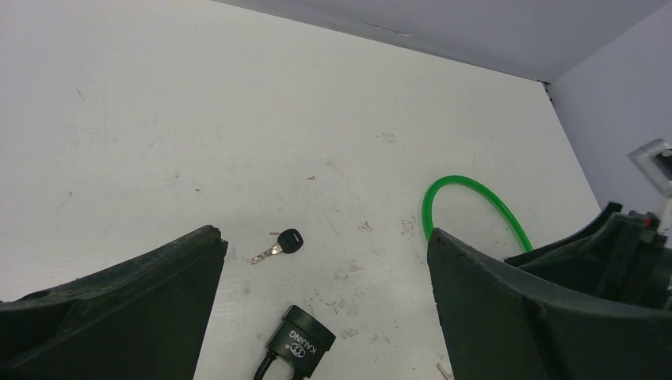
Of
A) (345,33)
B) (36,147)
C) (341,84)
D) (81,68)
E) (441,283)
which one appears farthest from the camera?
(345,33)

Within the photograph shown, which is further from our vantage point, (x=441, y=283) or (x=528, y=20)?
(x=528, y=20)

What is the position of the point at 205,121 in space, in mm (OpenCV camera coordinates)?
(-156, -88, 415)

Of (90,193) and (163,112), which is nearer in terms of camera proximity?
(90,193)

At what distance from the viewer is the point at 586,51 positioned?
2.560ft

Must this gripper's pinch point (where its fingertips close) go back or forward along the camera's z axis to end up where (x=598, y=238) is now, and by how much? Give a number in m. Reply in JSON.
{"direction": "forward", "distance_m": 0.104}

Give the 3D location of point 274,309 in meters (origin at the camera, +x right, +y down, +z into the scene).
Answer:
(-0.063, 0.122, 0.364)

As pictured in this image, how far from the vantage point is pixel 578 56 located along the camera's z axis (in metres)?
0.793

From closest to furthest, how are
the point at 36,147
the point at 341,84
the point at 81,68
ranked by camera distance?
the point at 36,147, the point at 81,68, the point at 341,84

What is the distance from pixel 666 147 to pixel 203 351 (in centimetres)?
41.8

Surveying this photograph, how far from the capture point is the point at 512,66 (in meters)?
0.791

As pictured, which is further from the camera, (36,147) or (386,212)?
(386,212)

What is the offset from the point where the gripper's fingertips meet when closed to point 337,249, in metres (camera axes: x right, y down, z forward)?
(0.010, 0.051, 0.273)

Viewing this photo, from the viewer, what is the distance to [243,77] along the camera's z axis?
1.520ft

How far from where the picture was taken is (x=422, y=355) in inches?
16.29

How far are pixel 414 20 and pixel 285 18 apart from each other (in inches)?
9.78

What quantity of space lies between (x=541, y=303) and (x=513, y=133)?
2.338ft

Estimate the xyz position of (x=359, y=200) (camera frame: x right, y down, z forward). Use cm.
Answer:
(3.4, 0.9, 46.4)

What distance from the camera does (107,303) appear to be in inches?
2.94

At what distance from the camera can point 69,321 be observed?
0.065 metres

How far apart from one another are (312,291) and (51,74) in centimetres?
36.6

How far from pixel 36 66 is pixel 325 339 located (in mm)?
415

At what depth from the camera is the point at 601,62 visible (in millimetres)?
780

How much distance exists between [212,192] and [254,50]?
232 millimetres

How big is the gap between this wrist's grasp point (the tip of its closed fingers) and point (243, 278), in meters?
0.242

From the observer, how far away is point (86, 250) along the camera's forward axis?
313mm

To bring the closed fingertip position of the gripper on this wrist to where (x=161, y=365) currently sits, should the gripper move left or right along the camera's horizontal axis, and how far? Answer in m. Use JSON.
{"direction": "left", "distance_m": 0.045}
